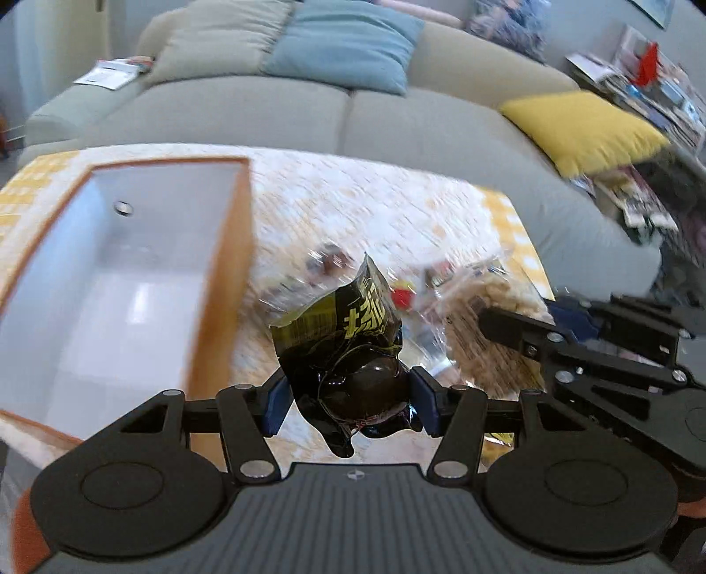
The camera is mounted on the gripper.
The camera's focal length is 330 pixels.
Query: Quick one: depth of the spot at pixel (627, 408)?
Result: 89 mm.
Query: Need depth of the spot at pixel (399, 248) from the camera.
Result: 426 mm.
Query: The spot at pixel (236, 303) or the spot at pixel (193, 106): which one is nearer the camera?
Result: The spot at pixel (236, 303).
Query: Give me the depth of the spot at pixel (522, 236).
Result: 505 mm.
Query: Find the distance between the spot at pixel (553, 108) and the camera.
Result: 761 mm.
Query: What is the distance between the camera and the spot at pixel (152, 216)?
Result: 347 mm.
